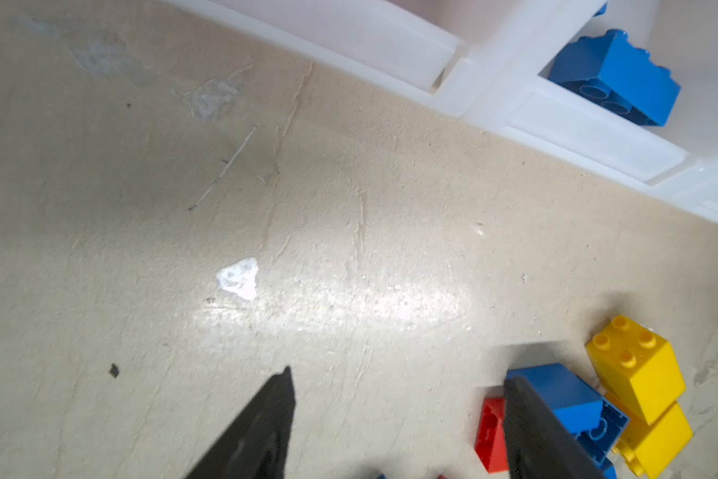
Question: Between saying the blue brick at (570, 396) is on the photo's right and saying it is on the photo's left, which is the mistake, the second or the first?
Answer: the second

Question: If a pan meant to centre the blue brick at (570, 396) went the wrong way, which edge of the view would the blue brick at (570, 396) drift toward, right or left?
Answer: right

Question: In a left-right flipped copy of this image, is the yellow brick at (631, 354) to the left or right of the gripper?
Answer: left

